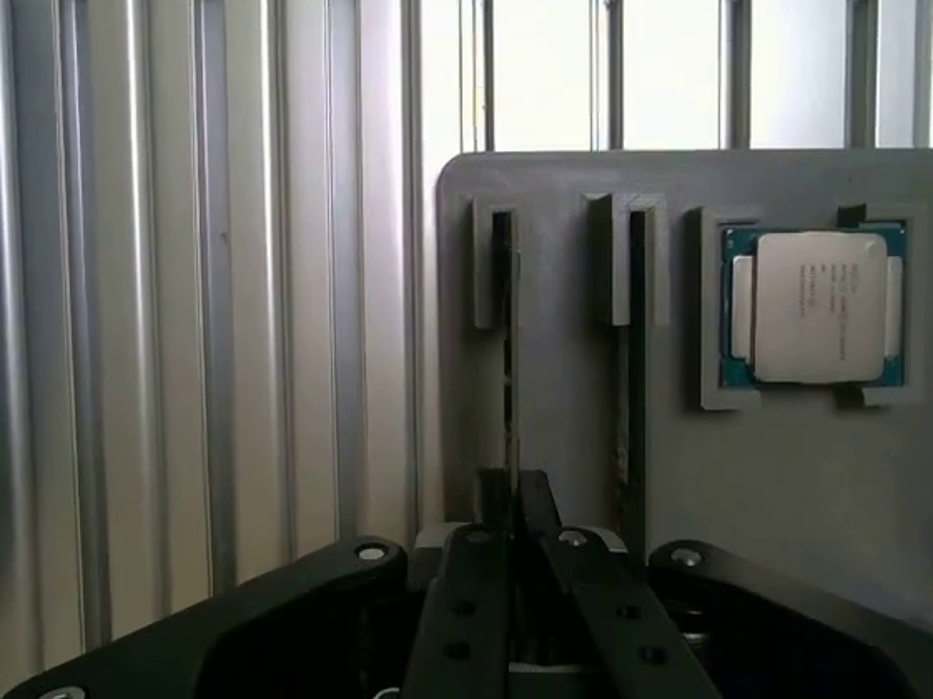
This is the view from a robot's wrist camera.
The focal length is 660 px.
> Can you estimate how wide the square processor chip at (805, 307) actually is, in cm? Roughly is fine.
~4cm
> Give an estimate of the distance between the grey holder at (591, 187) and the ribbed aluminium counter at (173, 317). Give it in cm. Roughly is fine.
~13cm
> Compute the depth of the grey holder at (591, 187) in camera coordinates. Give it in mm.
~191mm
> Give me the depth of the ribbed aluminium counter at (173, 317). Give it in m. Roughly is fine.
~0.20m
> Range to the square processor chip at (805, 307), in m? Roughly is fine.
~0.18m
